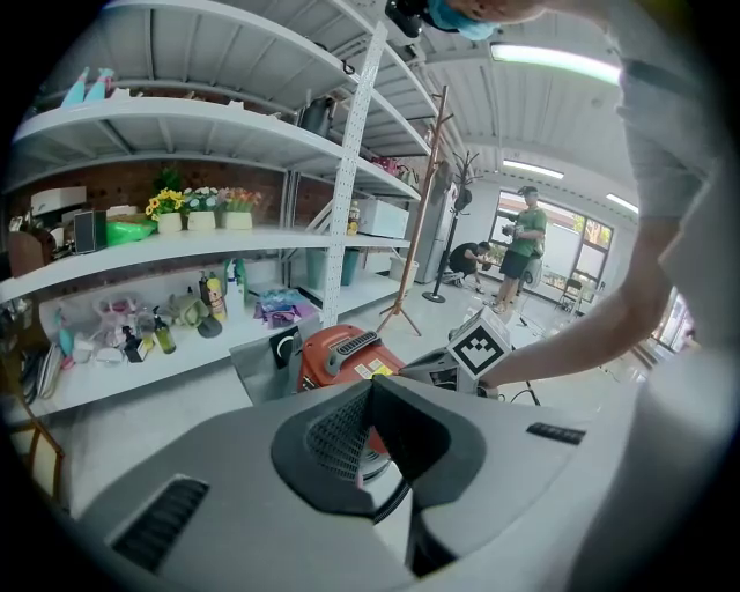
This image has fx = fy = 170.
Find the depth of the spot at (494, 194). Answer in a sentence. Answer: Seen from the camera, the spot at (494, 194) lies at a depth of 3.83 metres.
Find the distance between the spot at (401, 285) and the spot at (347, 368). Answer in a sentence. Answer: The straight-line distance between the spot at (401, 285) and the spot at (347, 368) is 0.88 metres.
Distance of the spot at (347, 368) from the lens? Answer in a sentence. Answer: From where the picture was taken, the spot at (347, 368) is about 0.33 metres away.
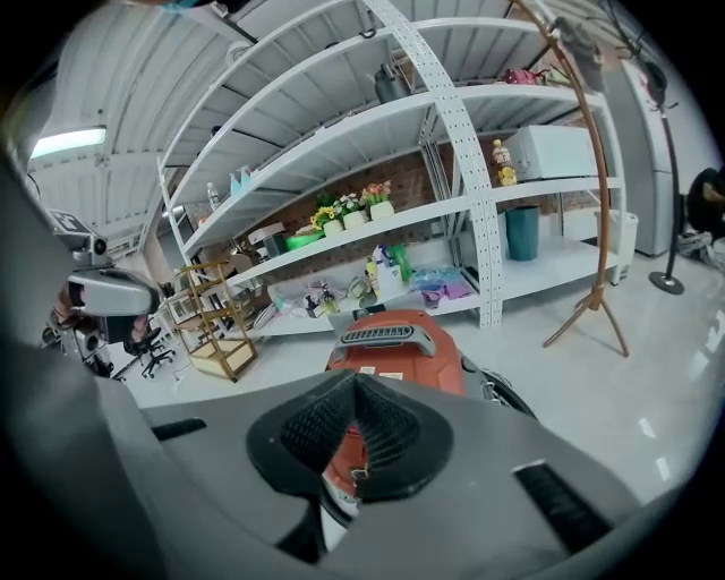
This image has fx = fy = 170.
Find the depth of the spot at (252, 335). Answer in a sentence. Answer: Seen from the camera, the spot at (252, 335) lies at a depth of 1.22 metres.
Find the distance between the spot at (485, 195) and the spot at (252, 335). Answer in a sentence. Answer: The straight-line distance between the spot at (485, 195) and the spot at (252, 335) is 1.66 metres.
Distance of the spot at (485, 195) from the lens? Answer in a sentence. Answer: From where the picture was taken, the spot at (485, 195) is about 0.50 metres away.
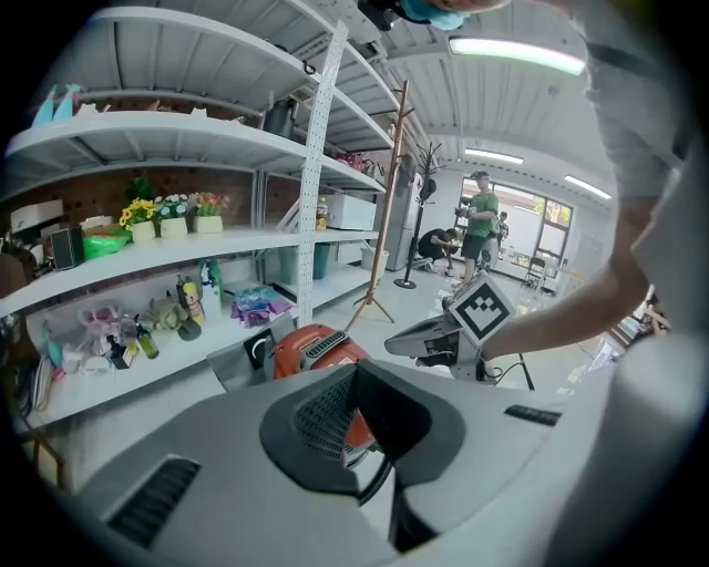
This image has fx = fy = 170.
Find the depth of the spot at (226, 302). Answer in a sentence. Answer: Seen from the camera, the spot at (226, 302) lies at a depth of 0.85 metres.
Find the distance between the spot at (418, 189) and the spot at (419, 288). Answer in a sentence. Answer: The straight-line distance between the spot at (418, 189) and the spot at (419, 288) is 1.51 metres.
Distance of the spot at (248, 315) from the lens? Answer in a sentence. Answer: From where the picture was taken, the spot at (248, 315) is about 0.76 metres away.
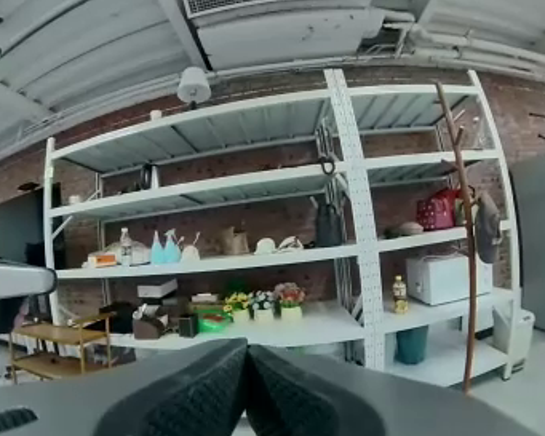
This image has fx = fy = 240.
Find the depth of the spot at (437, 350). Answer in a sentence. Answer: Seen from the camera, the spot at (437, 350) lies at a depth of 1.42 metres.
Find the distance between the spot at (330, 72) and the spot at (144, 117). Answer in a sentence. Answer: The straight-line distance between the spot at (330, 72) and the spot at (144, 117) is 1.68 metres.
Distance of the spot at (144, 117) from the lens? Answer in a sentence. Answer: From where the picture was taken, the spot at (144, 117) is about 1.98 metres away.
